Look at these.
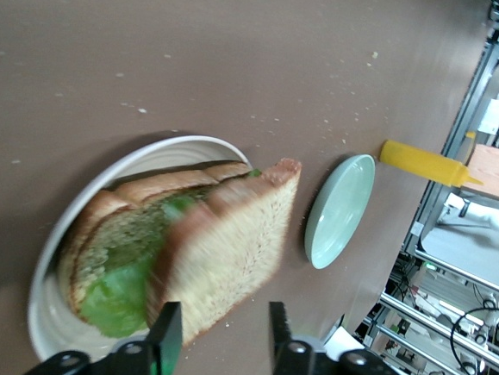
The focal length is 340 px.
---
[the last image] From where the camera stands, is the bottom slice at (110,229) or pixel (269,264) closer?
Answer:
bottom slice at (110,229)
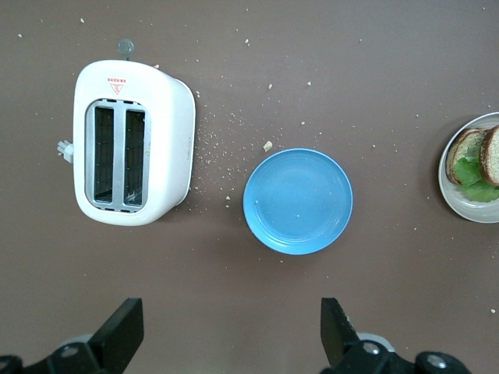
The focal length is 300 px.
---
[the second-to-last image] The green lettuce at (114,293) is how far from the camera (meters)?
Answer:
0.203
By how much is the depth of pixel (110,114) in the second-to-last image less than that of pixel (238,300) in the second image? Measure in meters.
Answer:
0.416
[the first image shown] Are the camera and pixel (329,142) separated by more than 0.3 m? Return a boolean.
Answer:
True
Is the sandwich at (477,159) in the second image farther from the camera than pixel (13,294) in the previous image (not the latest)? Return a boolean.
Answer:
True
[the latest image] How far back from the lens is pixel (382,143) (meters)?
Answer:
0.545
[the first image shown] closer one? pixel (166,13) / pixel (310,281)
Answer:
pixel (166,13)
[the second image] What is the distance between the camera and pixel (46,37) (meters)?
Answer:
0.524
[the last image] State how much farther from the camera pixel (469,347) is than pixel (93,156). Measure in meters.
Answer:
0.217
